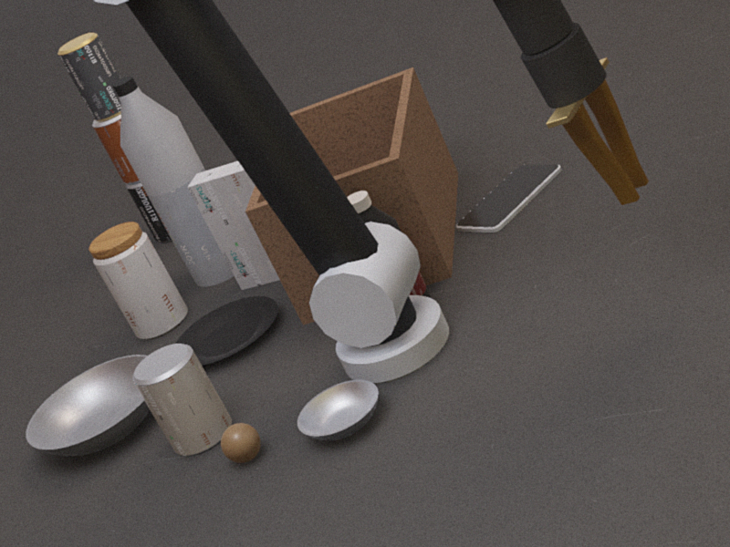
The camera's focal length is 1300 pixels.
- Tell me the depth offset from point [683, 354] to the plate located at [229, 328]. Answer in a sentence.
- From the viewpoint, the plate located at [229, 328] is farther than point [683, 354] by approximately 0.45 m.
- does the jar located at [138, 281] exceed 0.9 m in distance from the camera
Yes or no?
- Yes
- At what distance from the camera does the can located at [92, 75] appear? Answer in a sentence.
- The distance between the lens and the can located at [92, 75] is 1.95 m.
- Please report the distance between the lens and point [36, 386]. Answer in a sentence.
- From where the picture was taken, point [36, 386] is about 1.81 m away.
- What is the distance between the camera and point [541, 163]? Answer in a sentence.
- From where the picture was taken, point [541, 163] is about 1.75 m away.
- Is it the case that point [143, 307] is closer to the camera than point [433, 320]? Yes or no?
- No
